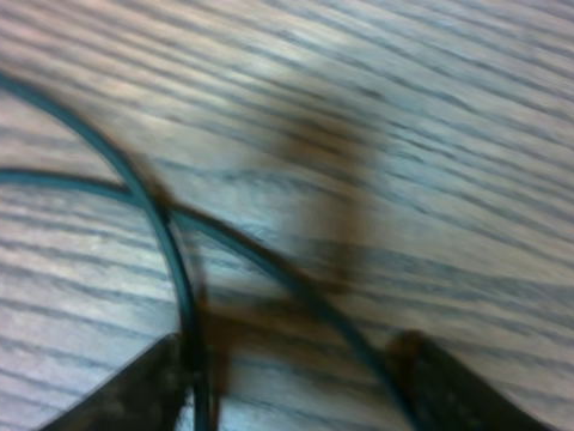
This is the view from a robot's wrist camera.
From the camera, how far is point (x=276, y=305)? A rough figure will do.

around 0.10 metres

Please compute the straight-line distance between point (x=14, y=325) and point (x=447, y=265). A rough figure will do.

around 0.11 metres

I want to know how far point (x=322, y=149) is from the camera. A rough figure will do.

around 0.09 metres

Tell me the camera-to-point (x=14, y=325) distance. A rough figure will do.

around 0.10 metres

